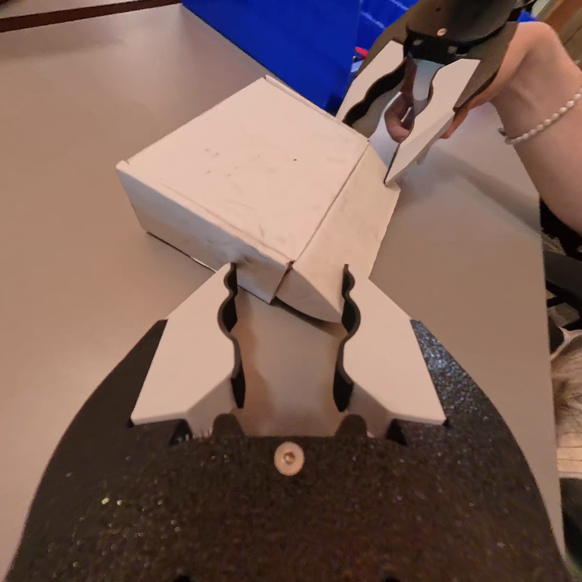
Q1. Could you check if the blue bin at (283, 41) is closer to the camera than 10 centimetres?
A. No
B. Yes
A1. A. No

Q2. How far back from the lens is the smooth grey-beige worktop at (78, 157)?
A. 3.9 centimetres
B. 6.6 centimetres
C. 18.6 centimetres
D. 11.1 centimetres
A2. C. 18.6 centimetres

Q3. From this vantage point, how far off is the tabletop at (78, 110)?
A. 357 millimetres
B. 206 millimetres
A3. B. 206 millimetres

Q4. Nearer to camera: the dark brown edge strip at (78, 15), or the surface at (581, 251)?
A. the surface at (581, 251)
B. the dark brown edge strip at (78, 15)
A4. B. the dark brown edge strip at (78, 15)

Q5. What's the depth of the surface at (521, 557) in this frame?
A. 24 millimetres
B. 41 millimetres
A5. B. 41 millimetres

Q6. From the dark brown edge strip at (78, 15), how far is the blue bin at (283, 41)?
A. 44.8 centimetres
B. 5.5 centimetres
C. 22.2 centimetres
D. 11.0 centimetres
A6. C. 22.2 centimetres

